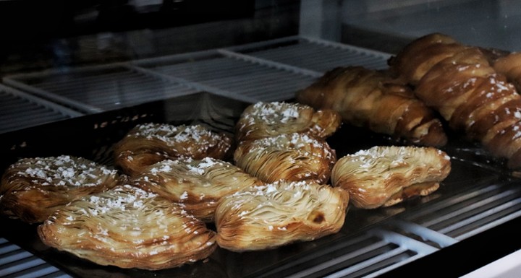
What's the physical length of the shell-shaped pastry located at (x=129, y=231)?
=> 11.3 centimeters
Estimate the distance from the camera to the lobster tail pastry located at (x=375, y=104).
=> 101.0 centimeters
How far is the shell-shaped pastry located at (x=129, y=231) from where the picture was taken?
=> 74.3 centimeters
